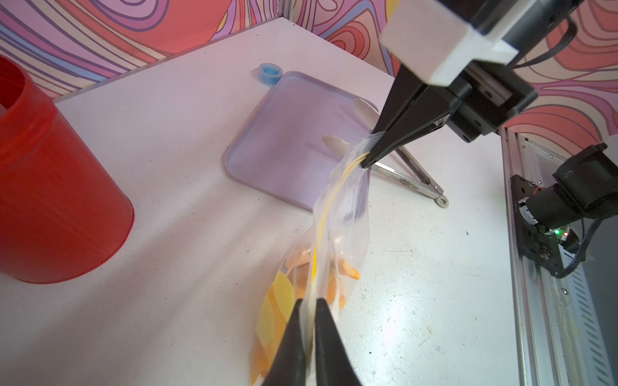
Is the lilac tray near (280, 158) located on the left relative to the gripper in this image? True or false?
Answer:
True.
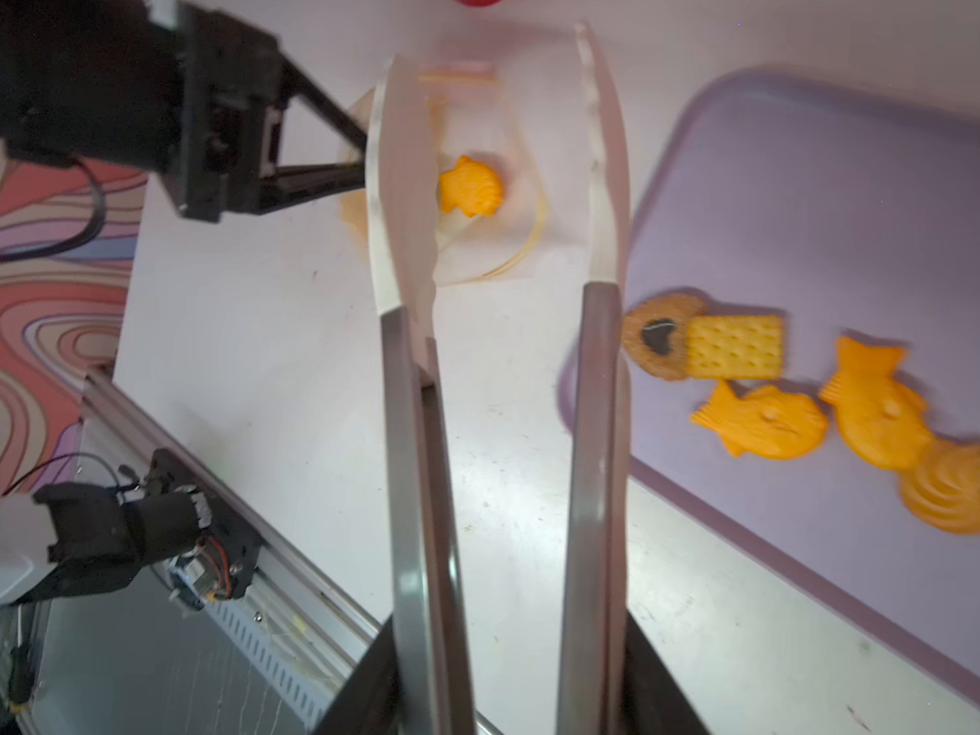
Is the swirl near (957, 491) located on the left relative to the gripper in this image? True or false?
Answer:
False.
